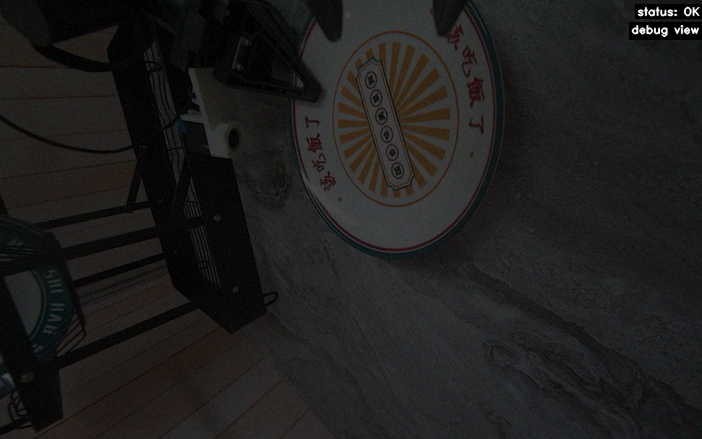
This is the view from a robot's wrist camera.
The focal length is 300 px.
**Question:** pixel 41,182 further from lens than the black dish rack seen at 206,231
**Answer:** yes

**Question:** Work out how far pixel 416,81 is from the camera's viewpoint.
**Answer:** approx. 21.0 cm

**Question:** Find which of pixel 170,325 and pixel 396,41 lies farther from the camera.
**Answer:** pixel 170,325

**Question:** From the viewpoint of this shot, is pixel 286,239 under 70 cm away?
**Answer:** yes

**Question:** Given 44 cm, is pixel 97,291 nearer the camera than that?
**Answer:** no

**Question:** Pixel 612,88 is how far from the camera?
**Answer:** approx. 13.6 cm

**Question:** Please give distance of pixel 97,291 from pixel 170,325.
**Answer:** approx. 22.2 cm

